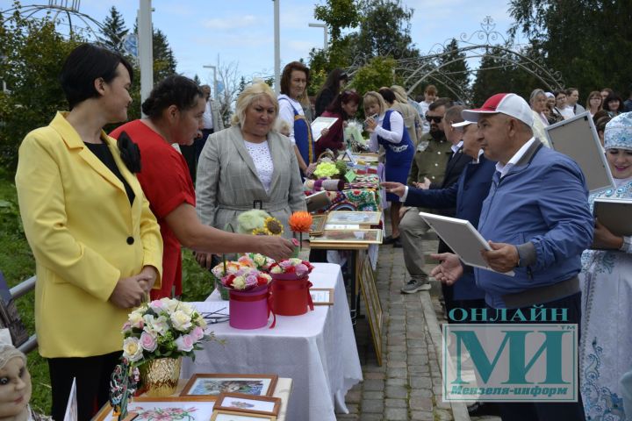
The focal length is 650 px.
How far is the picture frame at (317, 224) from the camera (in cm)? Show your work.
Opposite edges: (320, 214), (316, 236)
Real size ≈ 18.7 cm
Apparent size = √((320 - 316)² + (236 - 214)²) = 22 px
Distance from the camera = focal length · real size / apparent size = 650 · 18.7 / 22 = 552.5 cm
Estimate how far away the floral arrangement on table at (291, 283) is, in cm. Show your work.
Opposite edges: (291, 258), (291, 316)
Real size ≈ 29.7 cm
Apparent size = 316 - 258 = 58 px
Distance from the camera = focal length · real size / apparent size = 650 · 29.7 / 58 = 332.8 cm
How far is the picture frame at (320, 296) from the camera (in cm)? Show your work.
Opposite edges: (309, 293), (333, 293)
Real size ≈ 13.4 cm
Apparent size = 333 - 309 = 24 px
Distance from the camera = focal length · real size / apparent size = 650 · 13.4 / 24 = 362.9 cm
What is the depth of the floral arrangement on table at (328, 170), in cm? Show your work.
Opposite edges: (314, 169), (347, 169)
Real size ≈ 32.5 cm
Apparent size = 347 - 314 = 33 px
Distance from the camera = focal length · real size / apparent size = 650 · 32.5 / 33 = 640.2 cm
